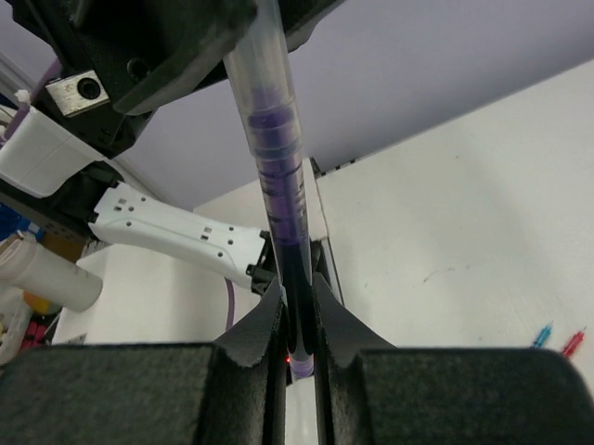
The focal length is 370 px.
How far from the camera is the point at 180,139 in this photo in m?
0.627

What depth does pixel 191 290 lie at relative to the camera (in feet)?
2.097

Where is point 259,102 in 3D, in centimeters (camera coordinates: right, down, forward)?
(-1.0, -2.7, 7.8)

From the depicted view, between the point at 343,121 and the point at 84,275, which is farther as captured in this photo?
the point at 84,275

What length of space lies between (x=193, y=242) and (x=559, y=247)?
0.430m

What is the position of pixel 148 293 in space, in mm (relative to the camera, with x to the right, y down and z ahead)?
(-293, 123, 682)

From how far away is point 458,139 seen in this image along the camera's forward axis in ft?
1.922

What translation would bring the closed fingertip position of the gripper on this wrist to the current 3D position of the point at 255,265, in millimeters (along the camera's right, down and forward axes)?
(-52, 23, 254)

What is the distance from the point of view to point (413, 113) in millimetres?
646

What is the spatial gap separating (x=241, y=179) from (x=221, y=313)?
0.874 ft

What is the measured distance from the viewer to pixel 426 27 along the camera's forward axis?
53.4cm

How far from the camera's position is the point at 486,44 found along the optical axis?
0.566 m

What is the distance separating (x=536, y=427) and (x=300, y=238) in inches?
3.08

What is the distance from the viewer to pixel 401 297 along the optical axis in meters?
0.482

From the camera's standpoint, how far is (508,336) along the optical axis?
403 millimetres

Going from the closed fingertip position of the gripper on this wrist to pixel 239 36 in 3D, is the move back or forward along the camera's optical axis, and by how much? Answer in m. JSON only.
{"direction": "back", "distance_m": 0.080}

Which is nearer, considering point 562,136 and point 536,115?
point 562,136

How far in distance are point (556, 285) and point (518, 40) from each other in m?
0.396

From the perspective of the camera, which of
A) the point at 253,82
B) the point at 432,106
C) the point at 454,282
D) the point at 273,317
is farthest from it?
the point at 432,106

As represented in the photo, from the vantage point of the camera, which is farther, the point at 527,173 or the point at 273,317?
the point at 527,173

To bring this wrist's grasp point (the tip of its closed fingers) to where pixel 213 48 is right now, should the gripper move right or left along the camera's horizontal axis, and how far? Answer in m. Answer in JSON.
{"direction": "left", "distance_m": 0.017}

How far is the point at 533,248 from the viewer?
444 millimetres

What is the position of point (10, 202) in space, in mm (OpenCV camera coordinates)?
(-299, -26, 367)

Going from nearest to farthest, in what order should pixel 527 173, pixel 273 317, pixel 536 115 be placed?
pixel 273 317
pixel 527 173
pixel 536 115

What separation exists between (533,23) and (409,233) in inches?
14.83

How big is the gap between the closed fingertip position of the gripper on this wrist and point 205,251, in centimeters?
27.8

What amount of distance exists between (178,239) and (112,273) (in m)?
0.450
